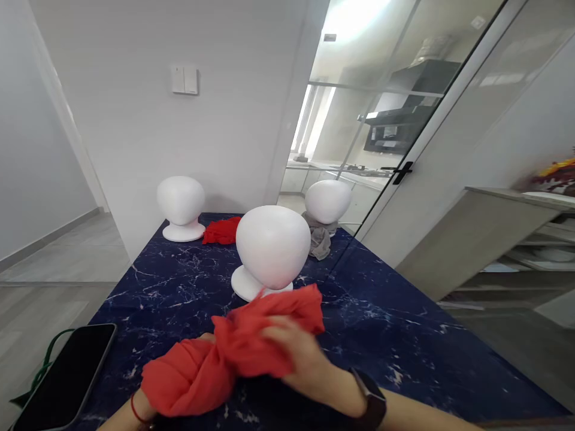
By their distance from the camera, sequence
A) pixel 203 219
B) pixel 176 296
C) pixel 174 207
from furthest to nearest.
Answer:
1. pixel 203 219
2. pixel 174 207
3. pixel 176 296

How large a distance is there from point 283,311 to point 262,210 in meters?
0.246

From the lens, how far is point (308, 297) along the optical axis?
333mm

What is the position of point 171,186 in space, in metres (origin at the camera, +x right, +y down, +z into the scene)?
(-0.355, -0.119, 0.506)

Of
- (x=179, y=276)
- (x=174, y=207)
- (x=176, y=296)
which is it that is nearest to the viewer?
(x=176, y=296)

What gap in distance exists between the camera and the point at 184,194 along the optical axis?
0.520 metres

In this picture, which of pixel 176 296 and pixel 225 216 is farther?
pixel 225 216

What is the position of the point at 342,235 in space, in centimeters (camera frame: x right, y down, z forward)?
(21.4, 11.3, 86.2)

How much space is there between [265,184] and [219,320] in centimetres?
69.4

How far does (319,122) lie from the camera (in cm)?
326.6

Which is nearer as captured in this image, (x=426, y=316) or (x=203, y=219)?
(x=426, y=316)

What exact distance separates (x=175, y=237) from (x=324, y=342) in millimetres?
541

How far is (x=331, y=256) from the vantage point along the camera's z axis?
69.6 cm

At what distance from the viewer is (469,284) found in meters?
1.315

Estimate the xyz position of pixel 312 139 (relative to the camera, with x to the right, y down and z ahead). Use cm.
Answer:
(37.4, -165.3, 330.3)

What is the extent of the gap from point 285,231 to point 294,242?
3.2 centimetres

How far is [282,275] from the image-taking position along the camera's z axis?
364mm

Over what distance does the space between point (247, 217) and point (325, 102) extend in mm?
3677

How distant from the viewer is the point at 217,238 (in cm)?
62.1

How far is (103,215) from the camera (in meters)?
1.808

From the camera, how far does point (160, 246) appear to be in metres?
0.542

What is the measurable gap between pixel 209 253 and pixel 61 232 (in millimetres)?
2289
